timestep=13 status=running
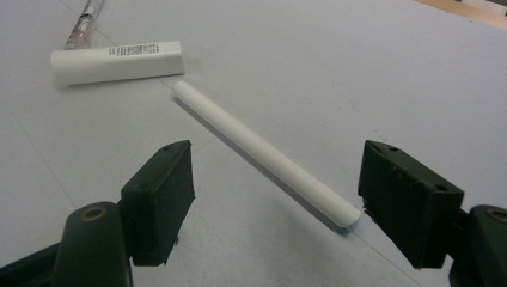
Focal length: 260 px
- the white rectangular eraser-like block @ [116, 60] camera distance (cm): 18.5
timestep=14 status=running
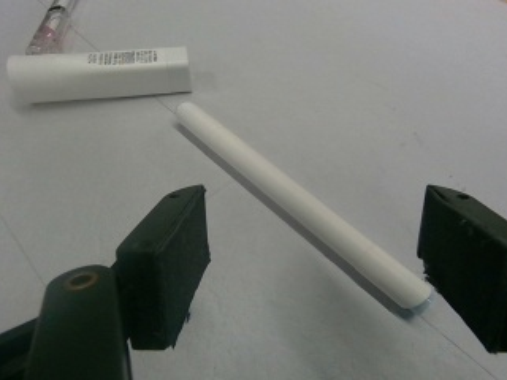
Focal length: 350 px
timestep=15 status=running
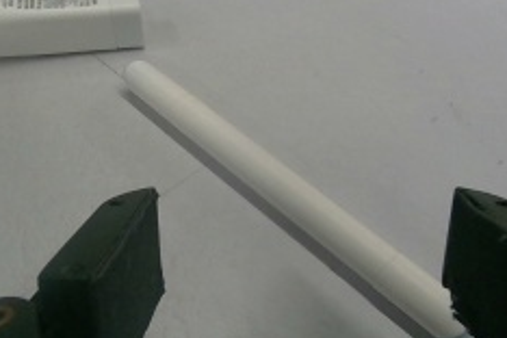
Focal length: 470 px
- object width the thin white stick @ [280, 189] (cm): 1.2
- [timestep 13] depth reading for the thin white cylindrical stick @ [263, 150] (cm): 15.4
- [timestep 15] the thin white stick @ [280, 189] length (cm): 14.3
